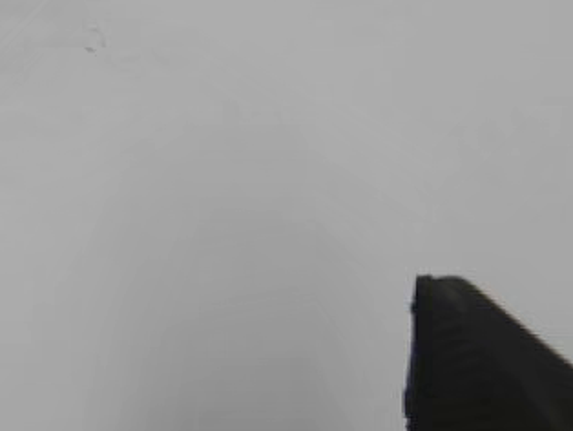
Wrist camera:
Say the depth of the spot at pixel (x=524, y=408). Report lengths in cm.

9 centimetres

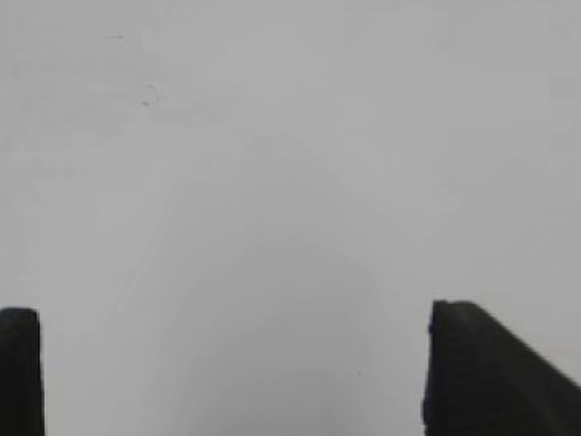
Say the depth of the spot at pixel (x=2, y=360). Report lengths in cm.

10 centimetres

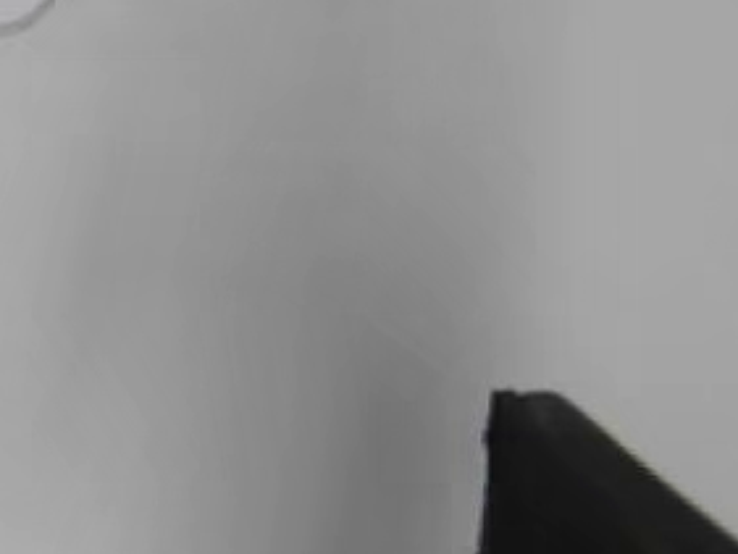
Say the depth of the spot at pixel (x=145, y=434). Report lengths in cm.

35 centimetres

